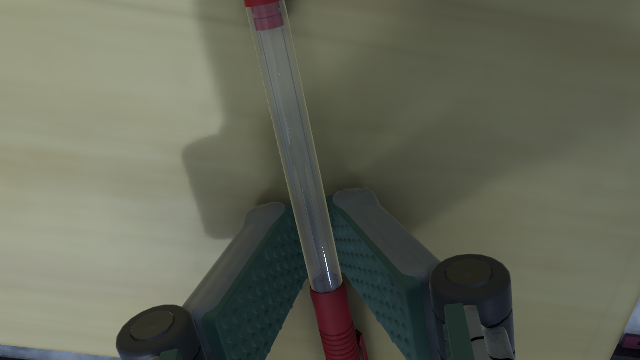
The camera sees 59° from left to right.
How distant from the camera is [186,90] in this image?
0.148 m

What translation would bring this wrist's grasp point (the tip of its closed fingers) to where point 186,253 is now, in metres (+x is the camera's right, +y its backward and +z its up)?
(-0.039, -0.011, -0.003)

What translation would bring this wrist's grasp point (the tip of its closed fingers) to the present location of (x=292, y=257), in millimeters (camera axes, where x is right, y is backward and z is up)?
(-7, 1, -2)

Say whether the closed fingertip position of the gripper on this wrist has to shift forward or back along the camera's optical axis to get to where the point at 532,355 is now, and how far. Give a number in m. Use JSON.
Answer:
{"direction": "forward", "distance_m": 0.030}

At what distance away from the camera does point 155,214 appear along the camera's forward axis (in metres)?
0.163

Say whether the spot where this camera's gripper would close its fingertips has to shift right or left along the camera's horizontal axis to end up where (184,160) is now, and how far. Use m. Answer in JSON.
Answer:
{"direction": "left", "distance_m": 0.036}

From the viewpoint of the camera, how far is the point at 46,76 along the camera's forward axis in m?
0.146

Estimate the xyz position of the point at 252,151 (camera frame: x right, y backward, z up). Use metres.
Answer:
(-0.018, -0.155, 0.008)

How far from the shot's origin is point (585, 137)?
6.11 inches

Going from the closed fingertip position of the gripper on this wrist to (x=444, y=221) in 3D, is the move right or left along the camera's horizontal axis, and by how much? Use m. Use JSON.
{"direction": "right", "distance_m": 0.037}

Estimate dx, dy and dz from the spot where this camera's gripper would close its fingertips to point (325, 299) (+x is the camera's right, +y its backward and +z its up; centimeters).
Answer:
(0.2, -0.6, -1.5)

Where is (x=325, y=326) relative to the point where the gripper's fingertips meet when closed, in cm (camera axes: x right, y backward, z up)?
(0.2, -1.1, -2.4)

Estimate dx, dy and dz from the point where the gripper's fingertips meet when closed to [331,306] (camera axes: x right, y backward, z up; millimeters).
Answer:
(4, -7, -17)

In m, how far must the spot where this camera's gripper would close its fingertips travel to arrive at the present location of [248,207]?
0.023

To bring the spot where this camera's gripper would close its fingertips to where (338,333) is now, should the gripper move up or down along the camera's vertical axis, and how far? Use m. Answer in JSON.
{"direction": "down", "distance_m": 0.026}

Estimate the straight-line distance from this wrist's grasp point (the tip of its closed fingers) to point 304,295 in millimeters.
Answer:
25

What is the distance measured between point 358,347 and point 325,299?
2.9 cm

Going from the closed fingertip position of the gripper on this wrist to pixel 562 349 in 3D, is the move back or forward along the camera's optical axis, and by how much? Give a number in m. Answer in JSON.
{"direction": "forward", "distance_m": 0.029}
